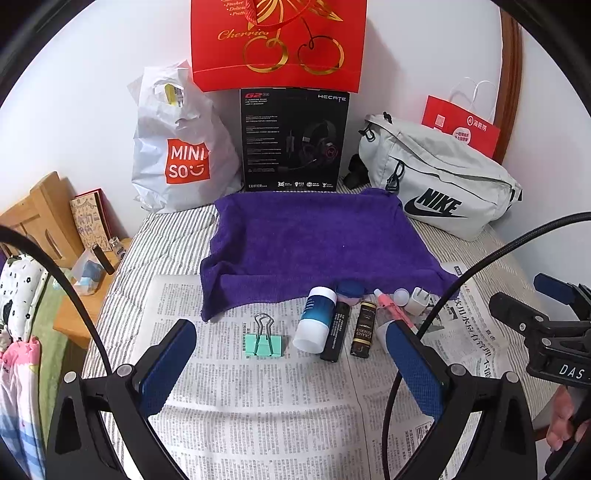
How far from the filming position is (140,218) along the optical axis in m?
0.604

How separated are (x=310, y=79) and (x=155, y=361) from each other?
1.438 feet

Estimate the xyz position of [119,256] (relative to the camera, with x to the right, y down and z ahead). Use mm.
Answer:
(-513, -3, 532)

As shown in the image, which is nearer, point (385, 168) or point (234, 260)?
point (234, 260)

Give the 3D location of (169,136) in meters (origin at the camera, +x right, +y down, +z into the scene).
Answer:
(-0.214, -0.211, 0.313)

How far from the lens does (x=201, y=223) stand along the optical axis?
410 millimetres

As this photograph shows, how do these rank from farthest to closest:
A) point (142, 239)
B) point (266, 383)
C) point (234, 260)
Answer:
point (142, 239)
point (234, 260)
point (266, 383)

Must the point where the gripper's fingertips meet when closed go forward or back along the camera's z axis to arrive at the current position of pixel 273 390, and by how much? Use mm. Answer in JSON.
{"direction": "forward", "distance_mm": 80}

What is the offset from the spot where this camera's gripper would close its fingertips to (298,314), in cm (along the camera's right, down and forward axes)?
(0.8, 3.9, 15.3)

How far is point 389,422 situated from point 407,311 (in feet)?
0.518

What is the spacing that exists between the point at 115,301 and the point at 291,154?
42.7 centimetres

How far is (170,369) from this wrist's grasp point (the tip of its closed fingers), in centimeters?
7.5

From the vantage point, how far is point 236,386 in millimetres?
211

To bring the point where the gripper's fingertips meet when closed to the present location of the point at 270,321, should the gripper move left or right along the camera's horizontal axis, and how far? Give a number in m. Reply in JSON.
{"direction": "left", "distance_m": 0.026}

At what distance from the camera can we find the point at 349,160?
0.540 metres

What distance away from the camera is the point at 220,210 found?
1.288 ft

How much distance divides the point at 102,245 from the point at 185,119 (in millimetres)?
585

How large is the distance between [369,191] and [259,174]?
0.236m

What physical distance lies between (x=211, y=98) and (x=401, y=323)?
0.515 meters

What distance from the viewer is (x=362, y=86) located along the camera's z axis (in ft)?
1.308

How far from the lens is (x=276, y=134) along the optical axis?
0.399 metres

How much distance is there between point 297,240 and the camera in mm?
373

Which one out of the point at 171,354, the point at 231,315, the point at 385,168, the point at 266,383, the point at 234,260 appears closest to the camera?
the point at 171,354

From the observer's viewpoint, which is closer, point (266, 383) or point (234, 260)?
point (266, 383)

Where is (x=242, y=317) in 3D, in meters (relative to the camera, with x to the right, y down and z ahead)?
(-0.062, 0.076, 0.277)

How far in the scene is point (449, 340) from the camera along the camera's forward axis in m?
0.245

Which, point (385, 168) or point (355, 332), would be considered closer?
point (355, 332)
